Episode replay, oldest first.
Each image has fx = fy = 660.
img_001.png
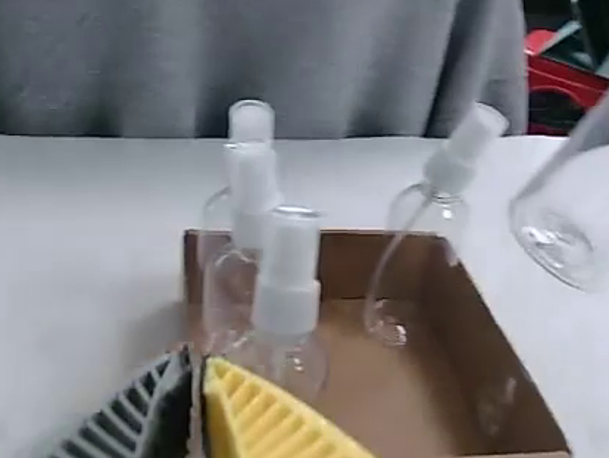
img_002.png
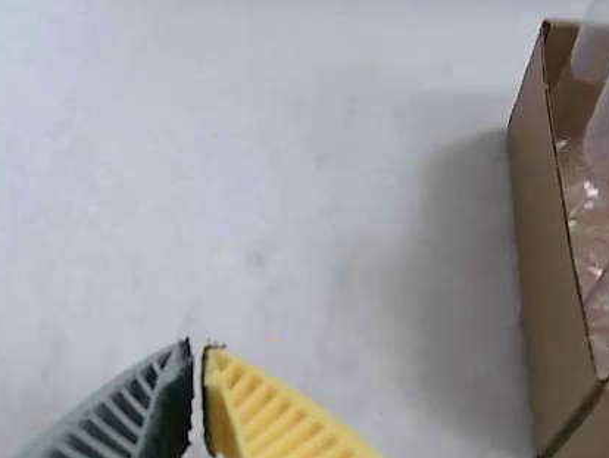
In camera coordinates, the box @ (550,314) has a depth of 21 centimetres.
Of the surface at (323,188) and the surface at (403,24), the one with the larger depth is the surface at (403,24).
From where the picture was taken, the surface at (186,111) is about 30 centimetres away.
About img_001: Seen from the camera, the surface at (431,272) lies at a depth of 41 centimetres.
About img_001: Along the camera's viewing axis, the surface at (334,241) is 40 centimetres out.
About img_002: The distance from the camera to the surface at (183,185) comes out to 27 centimetres.
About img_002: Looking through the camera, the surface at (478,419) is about 21 centimetres away.
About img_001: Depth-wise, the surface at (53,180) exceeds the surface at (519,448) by 16 centimetres.
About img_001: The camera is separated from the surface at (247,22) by 51 centimetres.
